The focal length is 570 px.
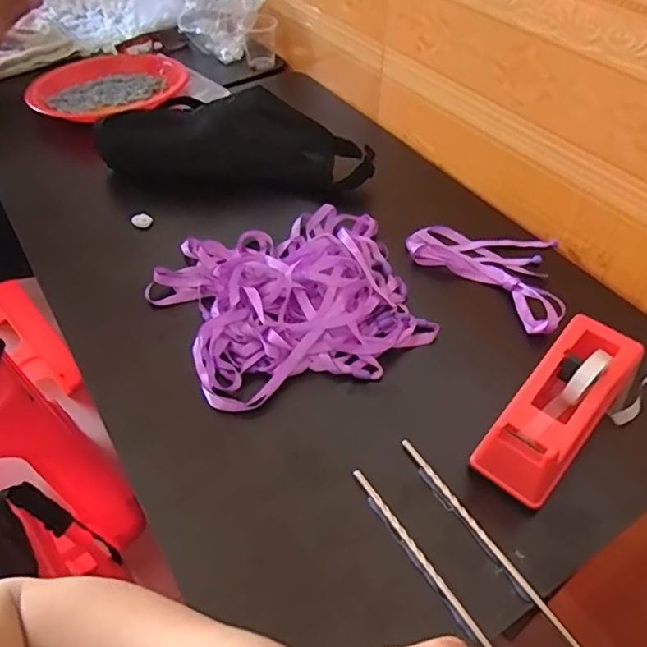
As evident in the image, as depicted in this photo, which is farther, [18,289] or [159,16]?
[18,289]

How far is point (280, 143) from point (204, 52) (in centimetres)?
43.0

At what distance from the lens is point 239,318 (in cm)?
54.9

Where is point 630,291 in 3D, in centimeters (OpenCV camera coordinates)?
(32.8, -3.5, 61.1)

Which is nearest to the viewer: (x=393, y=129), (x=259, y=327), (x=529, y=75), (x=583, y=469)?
(x=583, y=469)

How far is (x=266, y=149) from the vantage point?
0.75 metres

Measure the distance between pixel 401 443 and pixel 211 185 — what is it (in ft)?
1.49

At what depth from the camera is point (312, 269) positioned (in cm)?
58.4

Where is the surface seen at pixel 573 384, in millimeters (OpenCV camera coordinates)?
(189, 46, 433)

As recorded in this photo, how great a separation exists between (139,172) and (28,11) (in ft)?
1.78

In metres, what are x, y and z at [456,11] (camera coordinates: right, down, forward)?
(0.149, -0.350, 0.643)

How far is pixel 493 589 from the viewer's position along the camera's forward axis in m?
0.40

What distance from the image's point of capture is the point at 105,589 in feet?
1.16

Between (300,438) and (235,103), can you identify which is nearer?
(300,438)

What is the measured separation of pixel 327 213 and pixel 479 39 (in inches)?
10.03

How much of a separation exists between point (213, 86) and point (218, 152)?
0.24m

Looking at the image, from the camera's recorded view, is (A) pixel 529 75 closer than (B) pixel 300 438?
No

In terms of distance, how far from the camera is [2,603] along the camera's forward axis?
0.35 metres

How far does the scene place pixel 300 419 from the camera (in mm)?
490

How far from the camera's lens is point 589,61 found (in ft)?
1.77

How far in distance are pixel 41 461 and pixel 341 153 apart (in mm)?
700

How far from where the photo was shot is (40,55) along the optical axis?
1055mm

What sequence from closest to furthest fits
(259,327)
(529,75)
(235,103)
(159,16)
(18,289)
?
(259,327)
(529,75)
(235,103)
(159,16)
(18,289)
